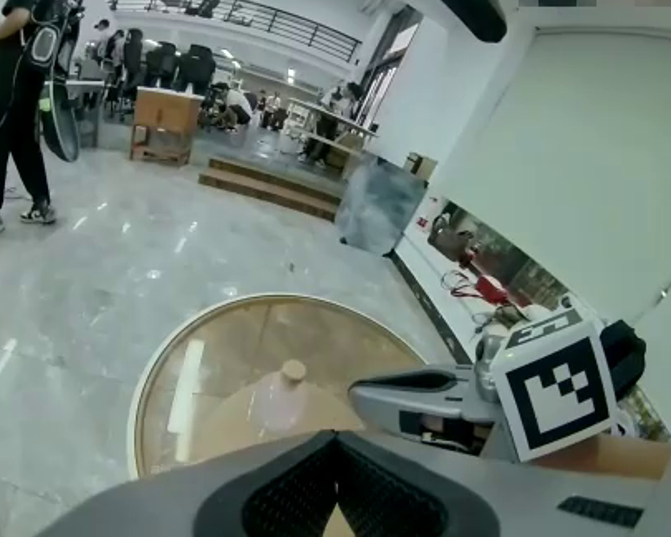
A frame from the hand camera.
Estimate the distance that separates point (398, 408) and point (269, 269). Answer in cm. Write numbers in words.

One hundred thirty-six centimetres

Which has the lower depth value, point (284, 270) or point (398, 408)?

Point (398, 408)

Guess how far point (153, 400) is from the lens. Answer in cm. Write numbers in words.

Twenty-seven centimetres

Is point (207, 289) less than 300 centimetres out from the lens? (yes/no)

Yes

